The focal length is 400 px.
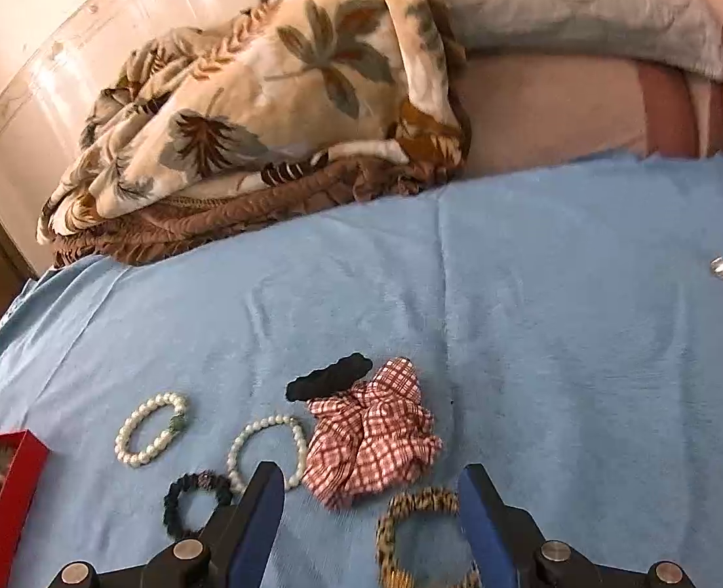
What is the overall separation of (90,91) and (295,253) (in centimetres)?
84.7

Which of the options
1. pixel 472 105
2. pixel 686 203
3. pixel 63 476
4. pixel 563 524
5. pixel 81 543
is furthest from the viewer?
pixel 472 105

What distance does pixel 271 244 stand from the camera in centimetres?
46.6

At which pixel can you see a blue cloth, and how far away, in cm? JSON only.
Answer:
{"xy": [573, 320], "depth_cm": 24.8}

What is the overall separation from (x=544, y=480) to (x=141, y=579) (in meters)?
0.185

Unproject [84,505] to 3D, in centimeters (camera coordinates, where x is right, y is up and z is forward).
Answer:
(-23.0, -15.9, 23.9)

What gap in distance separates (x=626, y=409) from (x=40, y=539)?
46.0cm

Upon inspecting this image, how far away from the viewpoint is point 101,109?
0.703 meters

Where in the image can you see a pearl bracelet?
[151, 429]

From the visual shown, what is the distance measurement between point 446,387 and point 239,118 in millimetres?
380

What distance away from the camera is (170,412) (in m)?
0.294

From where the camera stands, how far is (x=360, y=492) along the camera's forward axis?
18.2 centimetres

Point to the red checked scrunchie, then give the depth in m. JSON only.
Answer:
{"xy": [369, 441], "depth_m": 0.195}

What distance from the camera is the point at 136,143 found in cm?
50.8

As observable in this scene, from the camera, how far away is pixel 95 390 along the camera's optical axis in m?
0.354

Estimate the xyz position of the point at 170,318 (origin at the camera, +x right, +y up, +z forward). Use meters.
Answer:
(-0.212, -0.020, 0.413)

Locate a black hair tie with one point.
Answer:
(330, 375)

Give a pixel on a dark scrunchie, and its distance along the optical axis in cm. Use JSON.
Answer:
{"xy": [196, 500], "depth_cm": 22.2}

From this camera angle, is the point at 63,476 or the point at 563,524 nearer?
the point at 563,524

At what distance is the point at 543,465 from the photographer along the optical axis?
180 mm

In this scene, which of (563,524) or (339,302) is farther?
(339,302)

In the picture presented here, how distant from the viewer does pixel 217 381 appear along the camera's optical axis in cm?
30.5

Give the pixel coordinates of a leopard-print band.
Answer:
(425, 553)
